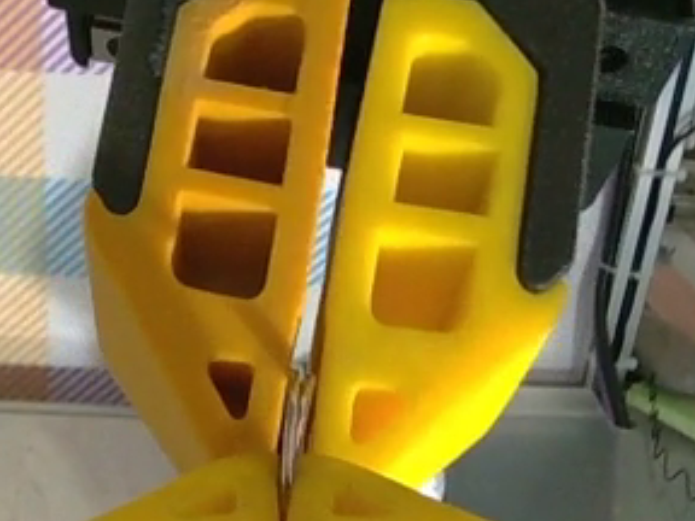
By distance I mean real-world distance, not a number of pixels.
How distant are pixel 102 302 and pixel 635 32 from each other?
0.089 metres

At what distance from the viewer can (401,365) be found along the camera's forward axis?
100mm

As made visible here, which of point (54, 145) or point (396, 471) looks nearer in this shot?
point (396, 471)

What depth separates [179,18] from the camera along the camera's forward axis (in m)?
0.106

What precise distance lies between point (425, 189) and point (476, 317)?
0.016 m

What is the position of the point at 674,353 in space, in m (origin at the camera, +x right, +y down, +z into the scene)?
(0.277, 0.077, 0.843)

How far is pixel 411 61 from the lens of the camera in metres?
0.108

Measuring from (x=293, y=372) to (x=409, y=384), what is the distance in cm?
1.2

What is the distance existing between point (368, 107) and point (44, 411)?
0.696 meters

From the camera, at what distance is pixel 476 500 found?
0.715m

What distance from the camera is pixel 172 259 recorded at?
100 millimetres

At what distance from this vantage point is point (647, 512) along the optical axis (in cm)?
72.6

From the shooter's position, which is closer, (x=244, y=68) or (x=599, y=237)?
(x=244, y=68)

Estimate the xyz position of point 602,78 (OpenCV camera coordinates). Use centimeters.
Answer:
(4.0, -2.9, 14.9)

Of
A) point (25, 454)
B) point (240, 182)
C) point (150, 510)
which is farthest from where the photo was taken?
point (25, 454)

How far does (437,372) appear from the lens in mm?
100

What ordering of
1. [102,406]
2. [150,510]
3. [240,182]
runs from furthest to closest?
[102,406] > [240,182] > [150,510]

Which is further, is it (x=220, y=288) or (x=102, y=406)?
(x=102, y=406)

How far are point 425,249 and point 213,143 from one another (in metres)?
0.026

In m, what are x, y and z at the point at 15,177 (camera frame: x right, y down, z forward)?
(-0.264, -0.066, 0.734)

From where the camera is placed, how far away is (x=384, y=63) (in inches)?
4.19

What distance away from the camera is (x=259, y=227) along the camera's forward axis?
0.103 meters
